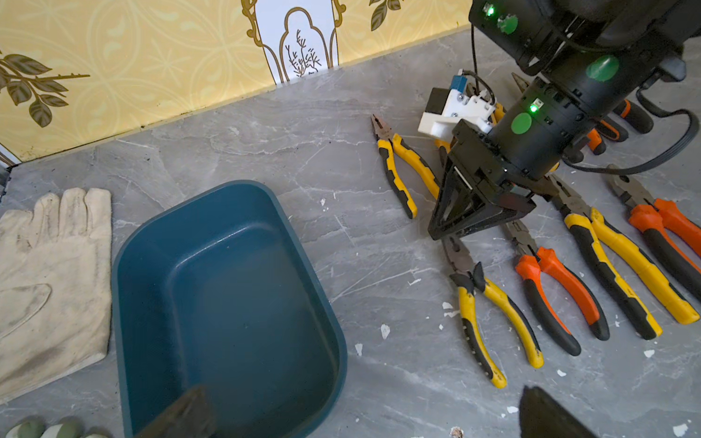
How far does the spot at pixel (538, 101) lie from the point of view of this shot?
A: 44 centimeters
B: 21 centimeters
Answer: B
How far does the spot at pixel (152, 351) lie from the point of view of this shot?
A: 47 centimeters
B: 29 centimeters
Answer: B
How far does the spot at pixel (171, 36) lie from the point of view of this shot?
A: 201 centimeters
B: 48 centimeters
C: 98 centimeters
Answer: B
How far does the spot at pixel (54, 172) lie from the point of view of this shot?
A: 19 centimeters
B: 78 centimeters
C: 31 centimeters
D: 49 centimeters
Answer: D
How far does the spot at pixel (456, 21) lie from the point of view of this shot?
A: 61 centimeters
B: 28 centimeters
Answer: A
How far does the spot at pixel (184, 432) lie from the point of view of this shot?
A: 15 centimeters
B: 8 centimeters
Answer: B
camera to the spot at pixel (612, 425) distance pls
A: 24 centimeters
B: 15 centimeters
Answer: A
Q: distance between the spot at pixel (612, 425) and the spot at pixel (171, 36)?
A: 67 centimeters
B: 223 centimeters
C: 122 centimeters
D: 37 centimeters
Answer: A
